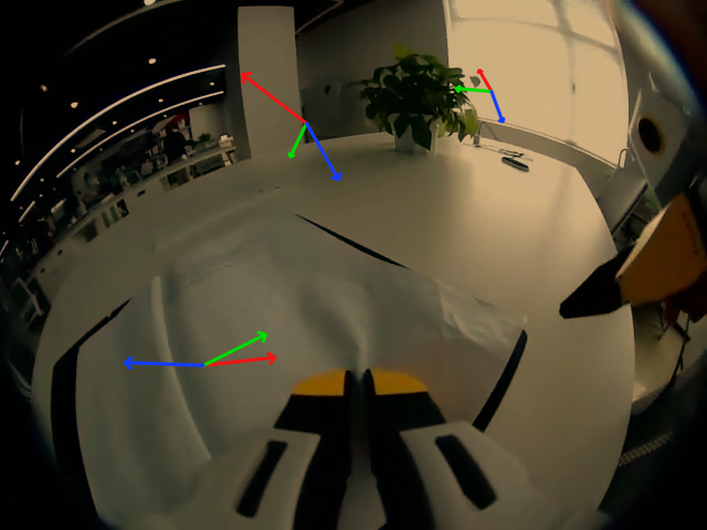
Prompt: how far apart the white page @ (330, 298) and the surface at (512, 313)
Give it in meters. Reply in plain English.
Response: The white page @ (330, 298) and the surface at (512, 313) are 0.144 m apart.

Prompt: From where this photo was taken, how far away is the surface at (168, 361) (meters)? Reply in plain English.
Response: From the viewpoint of this photo, the surface at (168, 361) is 0.119 m away.

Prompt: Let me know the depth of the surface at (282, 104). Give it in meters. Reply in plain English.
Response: From where the picture was taken, the surface at (282, 104) is about 2.194 m away.

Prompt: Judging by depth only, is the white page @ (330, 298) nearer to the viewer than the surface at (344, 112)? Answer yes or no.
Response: Yes.

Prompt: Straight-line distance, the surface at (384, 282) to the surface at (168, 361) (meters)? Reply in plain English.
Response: Going straight from the surface at (384, 282) to the surface at (168, 361) covers 0.182 m.

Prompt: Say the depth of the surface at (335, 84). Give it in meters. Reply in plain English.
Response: From the lens, the surface at (335, 84) is about 2.365 m away.

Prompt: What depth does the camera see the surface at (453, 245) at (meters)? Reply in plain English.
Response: The camera depth at the surface at (453, 245) is 0.229 m.

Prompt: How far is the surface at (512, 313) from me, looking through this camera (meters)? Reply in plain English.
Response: The z-distance from the camera to the surface at (512, 313) is 0.152 m.

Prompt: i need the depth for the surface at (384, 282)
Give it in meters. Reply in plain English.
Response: The surface at (384, 282) is at a depth of 0.178 m.

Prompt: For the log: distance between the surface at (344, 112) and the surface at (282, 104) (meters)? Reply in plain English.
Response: The surface at (282, 104) lies at a distance from the surface at (344, 112) of about 0.815 m.

